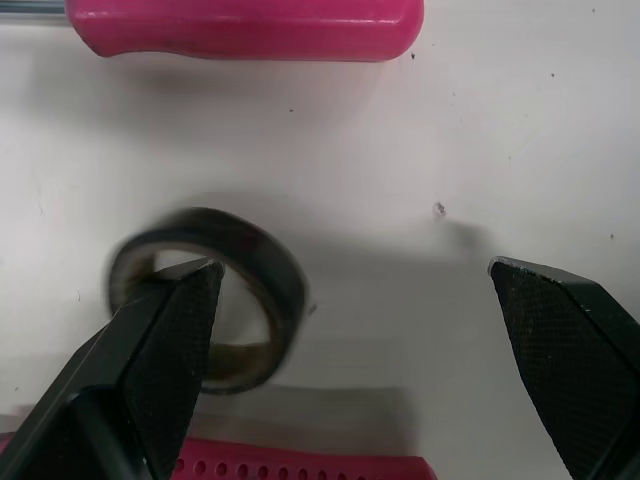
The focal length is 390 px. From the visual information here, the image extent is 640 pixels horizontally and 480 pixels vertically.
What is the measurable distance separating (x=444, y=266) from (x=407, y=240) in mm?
13

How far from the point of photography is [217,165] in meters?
0.11

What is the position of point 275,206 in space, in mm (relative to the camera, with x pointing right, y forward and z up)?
(-12, 106, 8)

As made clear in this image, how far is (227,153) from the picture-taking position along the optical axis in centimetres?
10.6

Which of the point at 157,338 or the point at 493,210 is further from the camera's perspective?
the point at 493,210

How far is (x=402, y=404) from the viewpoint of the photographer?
10.7 cm

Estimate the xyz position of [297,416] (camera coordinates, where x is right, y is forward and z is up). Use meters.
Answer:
(-0.006, 0.102, -0.046)

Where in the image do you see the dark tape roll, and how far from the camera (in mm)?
(267,267), 91 mm

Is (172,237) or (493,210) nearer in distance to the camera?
(172,237)

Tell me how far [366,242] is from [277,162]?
0.03 meters

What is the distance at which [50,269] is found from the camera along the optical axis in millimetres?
103

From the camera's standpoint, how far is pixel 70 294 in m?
0.10

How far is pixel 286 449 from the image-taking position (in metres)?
0.10

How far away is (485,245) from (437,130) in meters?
0.04

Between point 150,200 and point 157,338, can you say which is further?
point 150,200

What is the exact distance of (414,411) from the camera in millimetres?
107

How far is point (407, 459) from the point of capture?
0.324 ft

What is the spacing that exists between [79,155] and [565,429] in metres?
0.13
